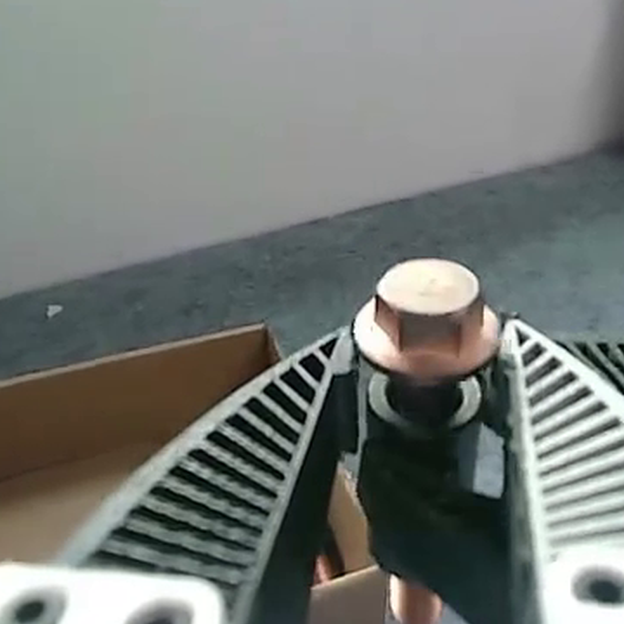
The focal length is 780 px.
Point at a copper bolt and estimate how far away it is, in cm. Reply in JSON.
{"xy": [429, 328], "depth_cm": 11.0}
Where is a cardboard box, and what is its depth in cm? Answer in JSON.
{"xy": [6, 463], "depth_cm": 35.0}
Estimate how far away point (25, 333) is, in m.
0.45
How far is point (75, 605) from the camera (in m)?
0.07
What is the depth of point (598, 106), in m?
0.68
